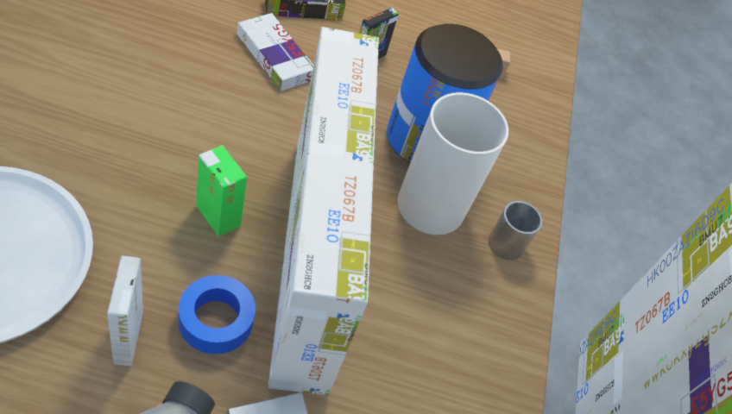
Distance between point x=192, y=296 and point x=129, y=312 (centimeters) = 7.2 cm
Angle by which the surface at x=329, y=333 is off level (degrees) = 90°
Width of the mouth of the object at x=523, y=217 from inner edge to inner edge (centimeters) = 2.9 cm
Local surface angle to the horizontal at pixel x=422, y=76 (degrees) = 90°
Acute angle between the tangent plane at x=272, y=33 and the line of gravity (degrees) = 90°
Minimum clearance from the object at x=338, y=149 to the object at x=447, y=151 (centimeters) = 4.7 cm
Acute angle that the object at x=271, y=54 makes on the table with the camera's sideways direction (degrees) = 55°
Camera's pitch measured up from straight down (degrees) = 38°
